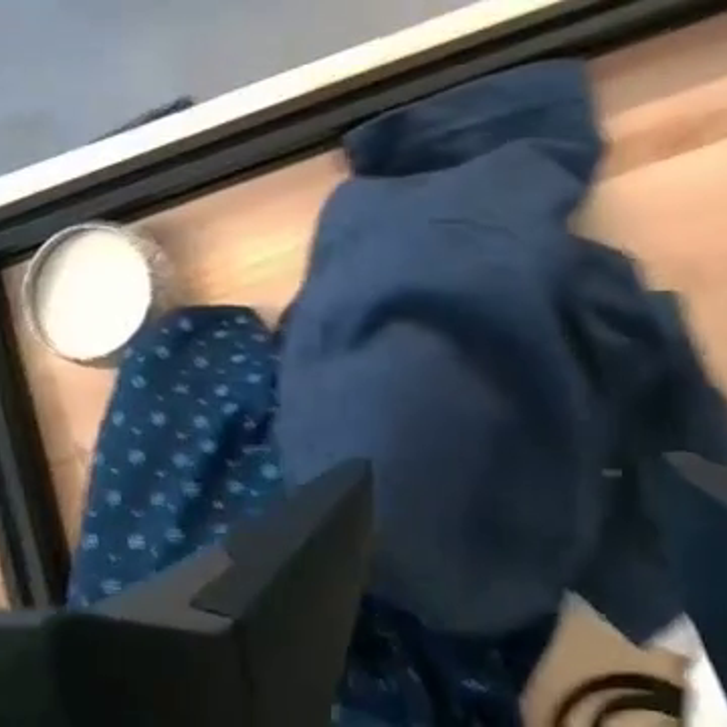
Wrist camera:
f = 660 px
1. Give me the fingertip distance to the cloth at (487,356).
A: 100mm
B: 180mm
A
